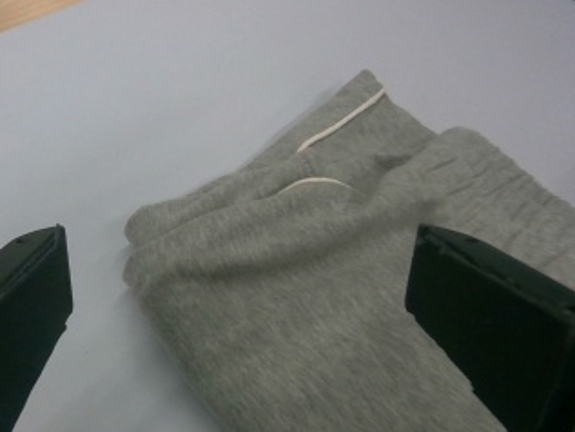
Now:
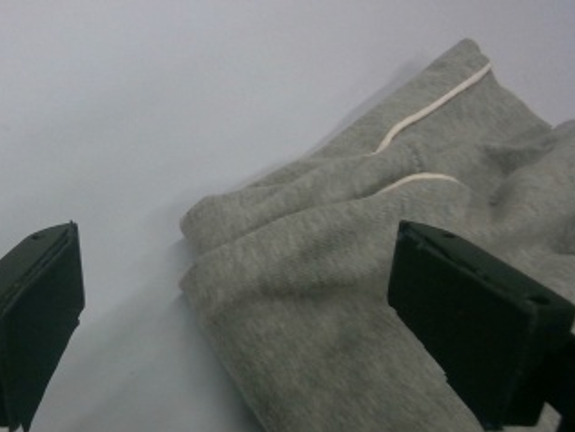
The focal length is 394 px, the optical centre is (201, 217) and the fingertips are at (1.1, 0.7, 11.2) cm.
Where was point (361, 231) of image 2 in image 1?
[257, 224]
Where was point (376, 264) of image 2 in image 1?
[268, 248]
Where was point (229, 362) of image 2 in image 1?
[158, 333]
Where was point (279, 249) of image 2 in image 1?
[192, 241]
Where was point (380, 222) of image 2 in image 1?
[272, 216]
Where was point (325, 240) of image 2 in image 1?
[227, 232]
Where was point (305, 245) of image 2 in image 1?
[212, 237]
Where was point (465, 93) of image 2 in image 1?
[365, 113]
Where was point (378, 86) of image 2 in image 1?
[297, 112]
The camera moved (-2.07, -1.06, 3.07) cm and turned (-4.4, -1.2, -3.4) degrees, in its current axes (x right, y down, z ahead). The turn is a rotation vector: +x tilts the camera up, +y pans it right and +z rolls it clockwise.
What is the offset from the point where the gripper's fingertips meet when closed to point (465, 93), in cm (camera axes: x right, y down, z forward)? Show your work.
In image 1: (365, 113)
Lens distortion: small
Without the rotation = (365, 113) rotated by (4.4, 1.2, 3.4) degrees = (386, 89)
Parallax in x = 386 − 465 = -79 px
Pixels from centre = 386 − 201 = 185 px
Depth = (focal length × move right − pixels from centre × move ahead) / parallax = (394 × (-2.07) − 185 × 3.07) / (-79) = (-815.58 − 567.95) / (-79) = -1383.53 / (-79) = 17.5 cm
Right of the camera ≈ 11.9 cm
Down from the camera ≈ -5.6 cm
Offset = (right, down, depth) − fingertips = (11.9, -5.6, 17.5) − (1.1, 0.7, 11.2) = (10.8, -6.3, 6.3) cm
Would closing now pinch that exact spot? no
